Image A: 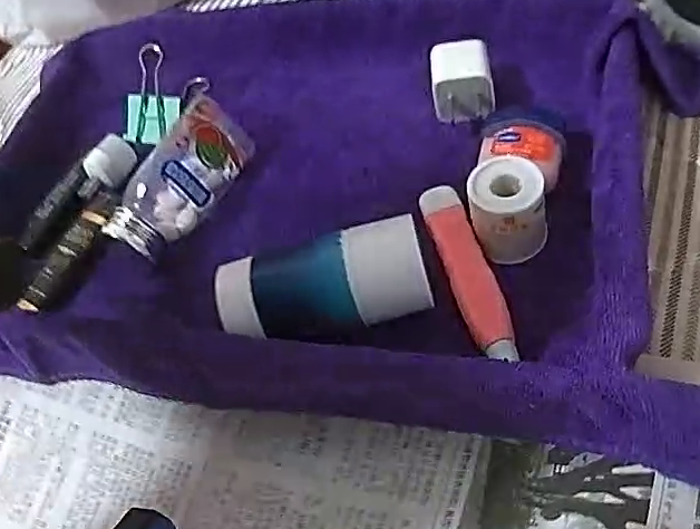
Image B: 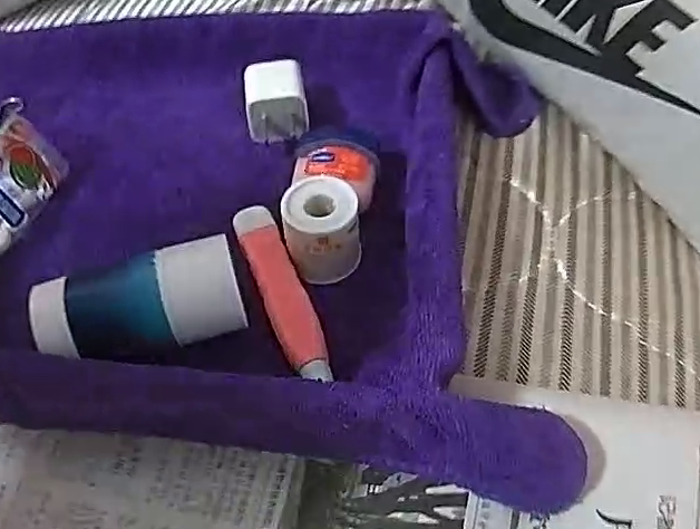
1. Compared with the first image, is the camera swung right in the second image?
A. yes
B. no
A
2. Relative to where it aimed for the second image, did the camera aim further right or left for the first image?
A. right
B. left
B
